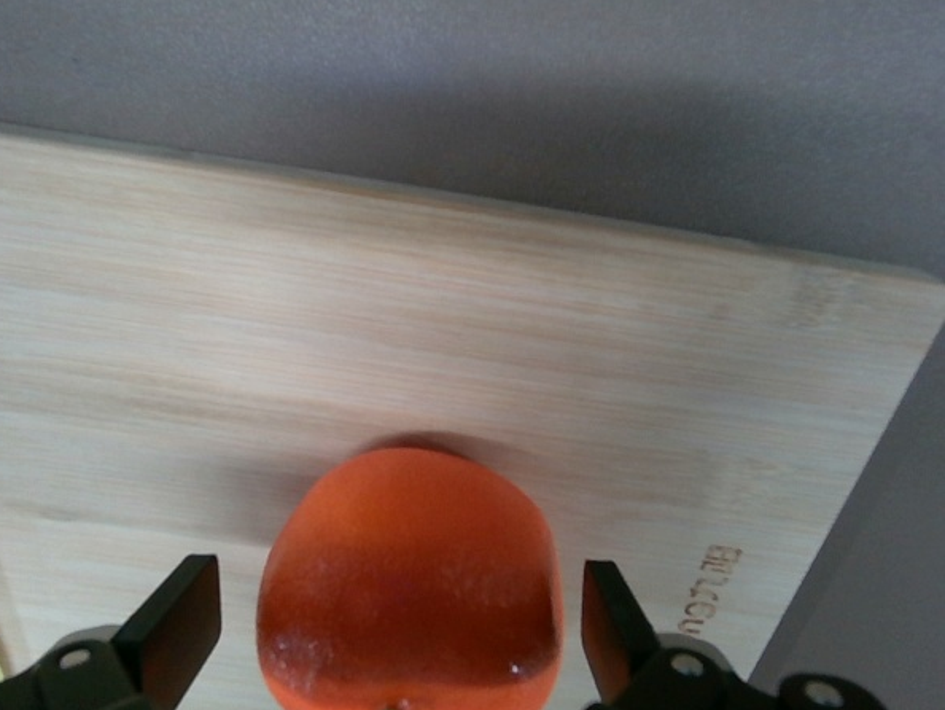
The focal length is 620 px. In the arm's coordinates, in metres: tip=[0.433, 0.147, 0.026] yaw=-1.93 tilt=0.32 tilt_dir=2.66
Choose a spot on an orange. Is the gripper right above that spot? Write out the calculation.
Orange: at (409, 616)
Going straight down, the gripper lands at: (408, 545)
Offset right in the picture ≈ 0.006 m
Offset up in the picture ≈ 0.027 m (measured parallel to the ground, though from here the point appears below the landing spot)
Picture right, in the arm's axes = (cos(yaw), sin(yaw)) = (cos(-1.93), sin(-1.93)) = (-0.352, -0.936)
Picture up, in the arm's axes = (-sin(yaw), cos(yaw)) = (0.936, -0.352)
Move = offset right * picture right + offset up * picture up = 0.006 * (-0.352, -0.936) + 0.027 * (0.936, -0.352) = (0.023, -0.015) m
New position = tip + move = (0.433, 0.147) + (0.023, -0.015) = (0.456, 0.132) m
Length of the move = sqrt(0.023^2 + (-0.015)^2) = 0.027 m
Lined up (within 0.02 m)? 0.027 >= 0.02, so no
